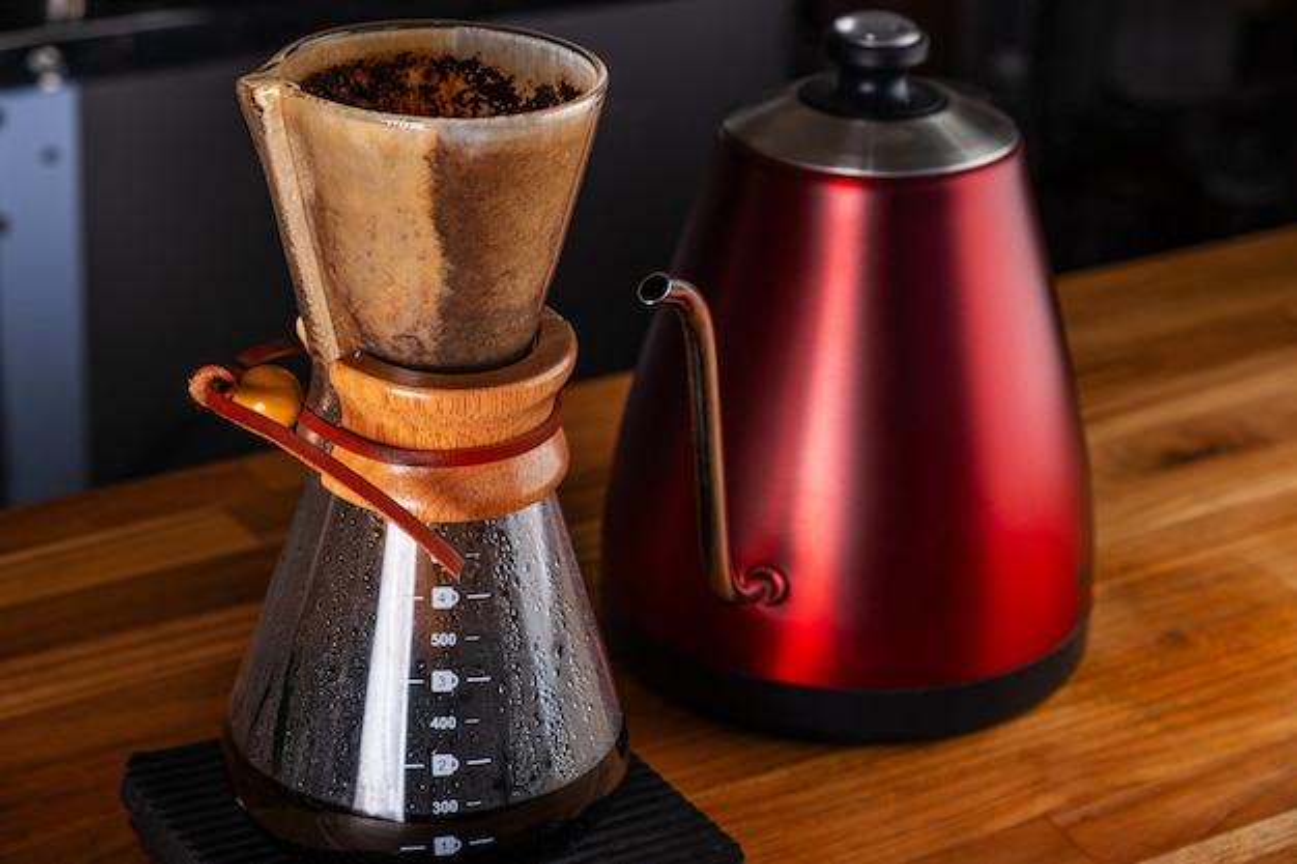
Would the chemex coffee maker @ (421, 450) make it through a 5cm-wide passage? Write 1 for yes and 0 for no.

0

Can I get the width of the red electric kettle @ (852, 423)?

13.2cm

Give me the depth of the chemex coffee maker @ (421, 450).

79.1cm

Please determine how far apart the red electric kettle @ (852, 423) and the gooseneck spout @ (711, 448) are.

4.6cm

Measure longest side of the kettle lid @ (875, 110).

8.3cm

